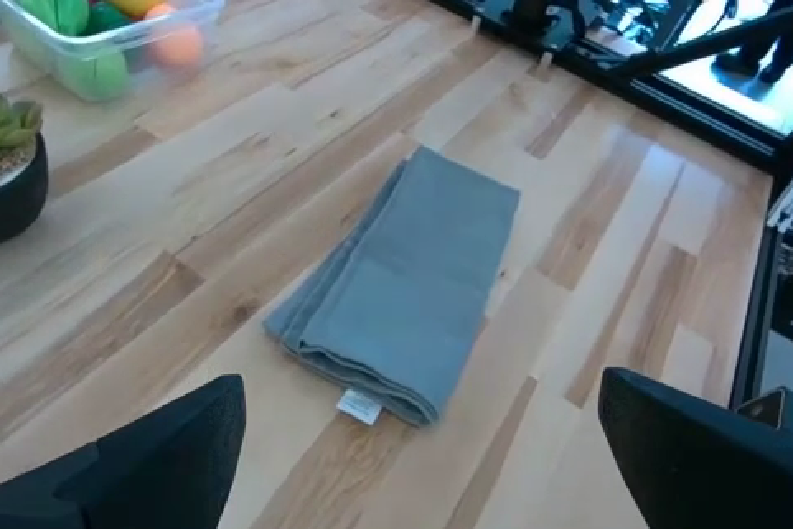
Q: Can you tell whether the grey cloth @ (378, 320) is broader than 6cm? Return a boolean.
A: true
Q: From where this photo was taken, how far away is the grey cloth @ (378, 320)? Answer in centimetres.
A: The estimated depth of the grey cloth @ (378, 320) from the camera is 36.2cm.
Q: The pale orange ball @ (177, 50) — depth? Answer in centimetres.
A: The z-distance from the camera to the pale orange ball @ (177, 50) is 49.0cm.
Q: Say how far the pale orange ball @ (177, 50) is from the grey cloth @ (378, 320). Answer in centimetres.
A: The distance from the pale orange ball @ (177, 50) to the grey cloth @ (378, 320) is 33.2cm.
